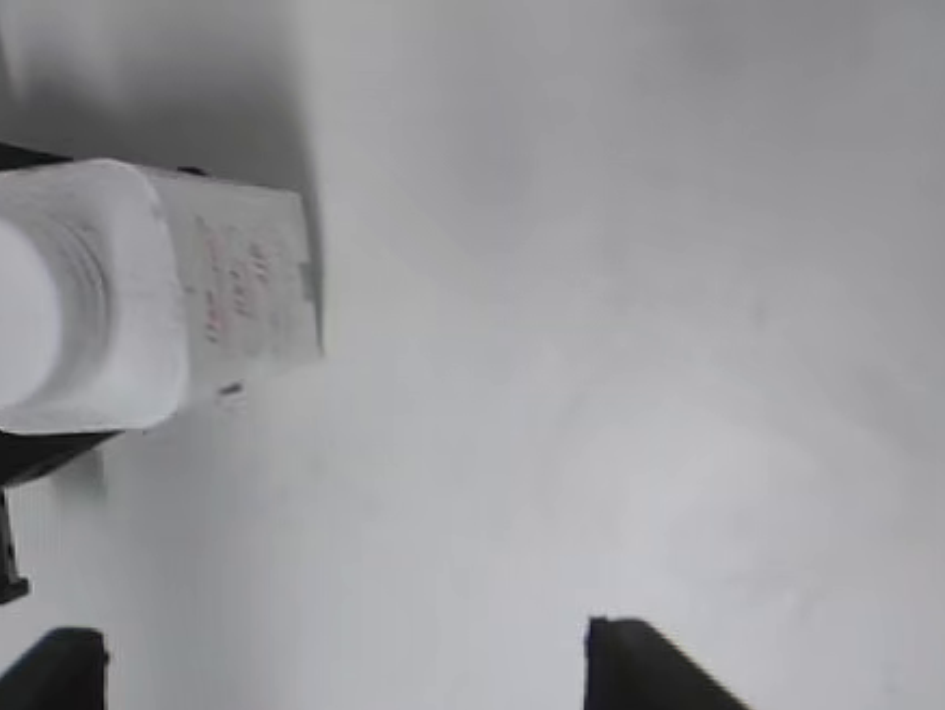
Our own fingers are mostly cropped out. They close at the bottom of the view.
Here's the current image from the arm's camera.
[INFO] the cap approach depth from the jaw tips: 10 cm
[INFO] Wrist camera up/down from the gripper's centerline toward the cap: Up
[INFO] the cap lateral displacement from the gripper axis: Left 6 cm
